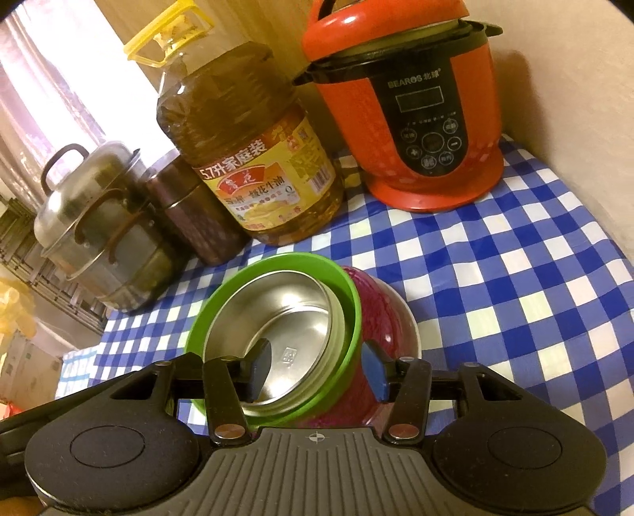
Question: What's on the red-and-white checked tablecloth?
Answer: The tablecloth is actually blue and white, and it has bowls, a steel pot, a dark canister, a large bottle and an orange cooker on it.

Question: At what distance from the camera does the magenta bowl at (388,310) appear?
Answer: 23 centimeters

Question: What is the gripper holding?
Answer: The gripper doesn't appear to be holding anything; its jaws are open in front of the stacked bowls.

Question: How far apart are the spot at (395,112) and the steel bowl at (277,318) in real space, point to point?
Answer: 22 centimeters

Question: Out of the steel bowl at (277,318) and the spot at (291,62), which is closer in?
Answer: the steel bowl at (277,318)

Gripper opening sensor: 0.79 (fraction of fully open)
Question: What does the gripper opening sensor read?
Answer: The gripper opening sensor reads 0.79 of fully open.

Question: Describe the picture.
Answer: A black gripper faces a nested stack of bowls on a checked tablecloth, with a steel pot, a dark canister, a big bottle of brown liquid and an orange electric cooker behind them.

